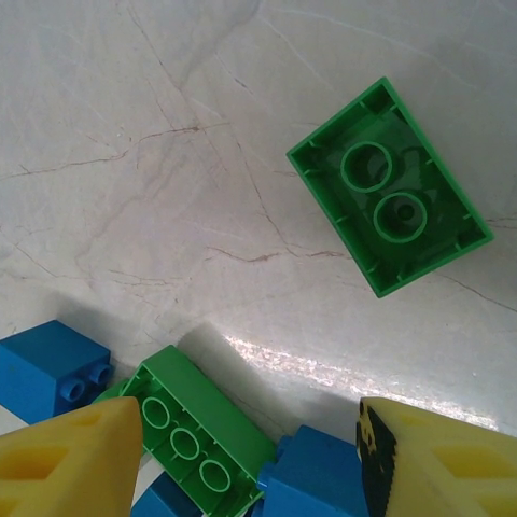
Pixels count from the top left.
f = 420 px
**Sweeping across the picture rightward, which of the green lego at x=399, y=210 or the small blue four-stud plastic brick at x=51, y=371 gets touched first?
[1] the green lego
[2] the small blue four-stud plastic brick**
2

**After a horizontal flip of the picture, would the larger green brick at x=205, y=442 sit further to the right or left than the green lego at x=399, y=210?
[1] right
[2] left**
1

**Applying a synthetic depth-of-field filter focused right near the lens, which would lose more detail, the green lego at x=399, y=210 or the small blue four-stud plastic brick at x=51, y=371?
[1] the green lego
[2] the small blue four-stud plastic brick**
2

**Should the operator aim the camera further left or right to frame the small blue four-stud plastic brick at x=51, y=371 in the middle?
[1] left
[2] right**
1

